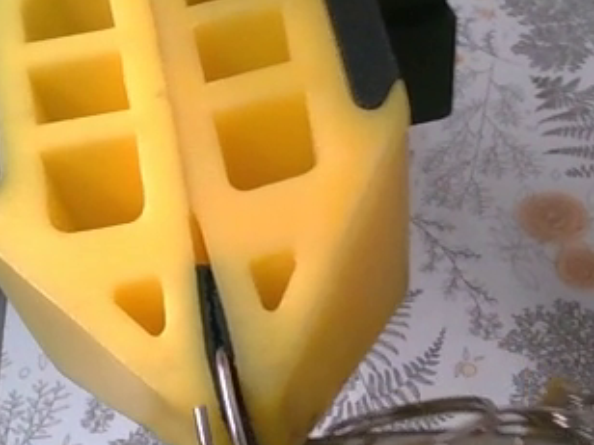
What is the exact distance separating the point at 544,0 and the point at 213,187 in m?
0.576

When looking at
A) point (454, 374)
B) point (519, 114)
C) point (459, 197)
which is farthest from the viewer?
point (519, 114)

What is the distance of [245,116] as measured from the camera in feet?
0.273

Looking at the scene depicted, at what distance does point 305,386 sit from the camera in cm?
7.7

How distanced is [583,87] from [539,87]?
0.029 meters

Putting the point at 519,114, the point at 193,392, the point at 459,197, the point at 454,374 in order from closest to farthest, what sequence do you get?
the point at 193,392 < the point at 454,374 < the point at 459,197 < the point at 519,114

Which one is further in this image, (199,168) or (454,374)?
(454,374)

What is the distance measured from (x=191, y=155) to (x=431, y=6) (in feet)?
0.247

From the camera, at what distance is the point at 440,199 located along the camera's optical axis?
0.453 meters

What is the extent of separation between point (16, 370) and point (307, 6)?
1.214ft

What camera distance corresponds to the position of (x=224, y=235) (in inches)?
3.02

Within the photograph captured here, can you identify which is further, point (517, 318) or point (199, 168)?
point (517, 318)

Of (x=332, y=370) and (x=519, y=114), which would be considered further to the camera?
(x=519, y=114)

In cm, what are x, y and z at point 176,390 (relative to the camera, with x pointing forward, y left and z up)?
(7.2, 1.2, -1.6)

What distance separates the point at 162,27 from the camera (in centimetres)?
8.7

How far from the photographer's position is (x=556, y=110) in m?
0.495

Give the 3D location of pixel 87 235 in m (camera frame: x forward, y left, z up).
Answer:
(0.077, 0.021, -0.001)

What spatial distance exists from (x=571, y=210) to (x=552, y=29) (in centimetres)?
19.1

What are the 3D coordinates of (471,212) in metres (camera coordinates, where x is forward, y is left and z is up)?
(0.441, -0.103, 0.005)

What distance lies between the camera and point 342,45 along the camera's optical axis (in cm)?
8.5

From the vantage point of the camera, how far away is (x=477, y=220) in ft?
1.430

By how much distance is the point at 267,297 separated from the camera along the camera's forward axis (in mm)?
78
